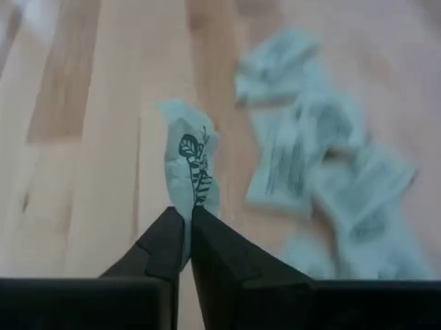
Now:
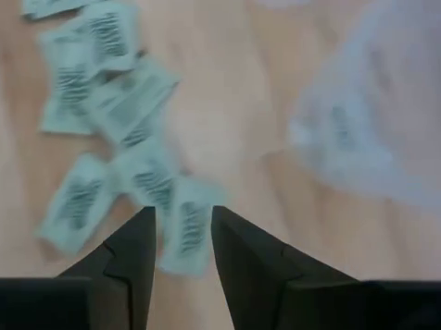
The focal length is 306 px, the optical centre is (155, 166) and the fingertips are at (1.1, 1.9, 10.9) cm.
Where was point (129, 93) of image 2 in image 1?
[357, 179]
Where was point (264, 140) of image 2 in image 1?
out of view
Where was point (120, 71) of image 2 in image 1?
[343, 149]
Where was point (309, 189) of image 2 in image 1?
out of view
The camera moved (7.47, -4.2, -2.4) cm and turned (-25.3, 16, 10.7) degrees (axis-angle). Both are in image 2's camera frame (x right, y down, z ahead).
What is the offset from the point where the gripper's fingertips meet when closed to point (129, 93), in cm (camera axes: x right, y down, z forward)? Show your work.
In image 1: (357, 179)
Lens distortion: small
Corrected for the turn = (357, 179) rotated by (25.3, -16, -10.7) degrees = (251, 14)
Parallax in x = 251 - 129 = 122 px
Pixels from centre = 251 - 155 = 96 px
Depth = (focal length × move right - pixels from centre × move ahead) / parallax = (306 × 7.47 - 96 × (-2.4)) / 122 = (2285.82 - (-230.4)) / 122 = 2516.22 / 122 = 20.6 cm
Right of the camera = (x - centre x) × depth / focal length = (129 - 155) × 20.6 / 306 = -1.8 cm
Down from the camera = (y - centre y) × depth / focal length = (93 - 166) × 20.6 / 306 = -4.9 cm
Offset = (right, down, depth) - fingertips = (-1.8, -4.9, 20.6) - (1.1, 1.9, 10.9) = (-2.9, -6.8, 9.7) cm
Between the fingers? no
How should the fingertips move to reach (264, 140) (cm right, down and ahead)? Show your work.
In image 1: out of view, so can't triangulate
Depth by eye ≈ 20.8 cm
Right of the camera = (x - centre x) × depth / focal length = (264 - 155) × 20.8 / 306 = 7.4 cm
Down from the camera = (y - centre y) × depth / focal length = (140 - 166) × 20.8 / 306 = -1.8 cm
Offset = (right, down, depth) - fingertips = (7.4, -1.8, 20.8) - (1.1, 1.9, 10.9) = (6.3, -3.7, 9.9) cm
Between the fingers? no
